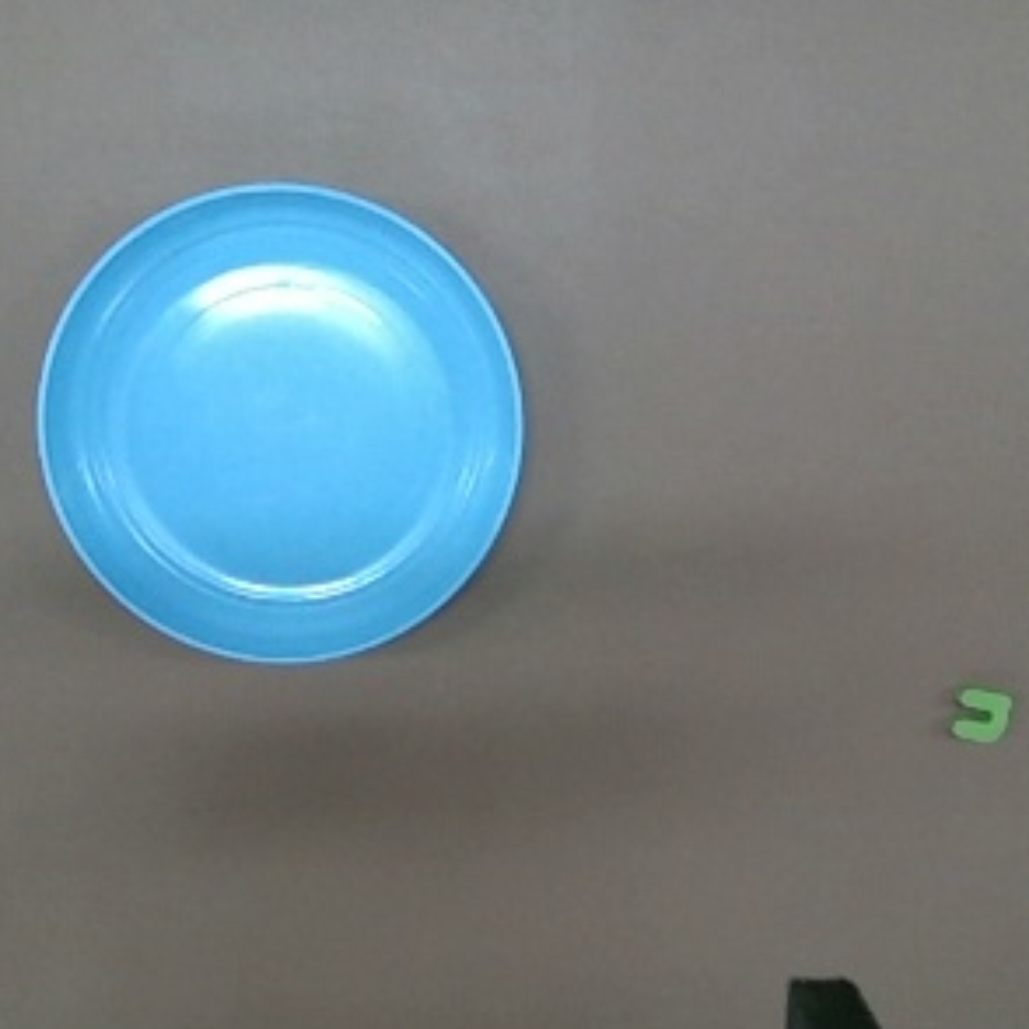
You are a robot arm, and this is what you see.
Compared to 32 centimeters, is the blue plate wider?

No

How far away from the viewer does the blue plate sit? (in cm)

It's roughly 57.3 centimeters from the lens.

